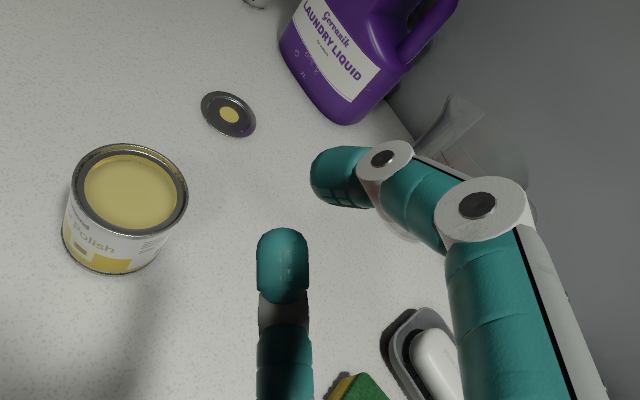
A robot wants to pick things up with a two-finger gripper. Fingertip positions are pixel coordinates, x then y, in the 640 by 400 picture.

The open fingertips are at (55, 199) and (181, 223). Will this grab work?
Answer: Yes

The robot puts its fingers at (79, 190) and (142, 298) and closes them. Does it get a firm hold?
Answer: No

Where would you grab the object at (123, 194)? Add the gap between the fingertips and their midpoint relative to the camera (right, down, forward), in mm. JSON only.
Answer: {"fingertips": [[55, 192], [181, 235]], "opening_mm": 90, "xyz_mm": [-147, 11, 309]}

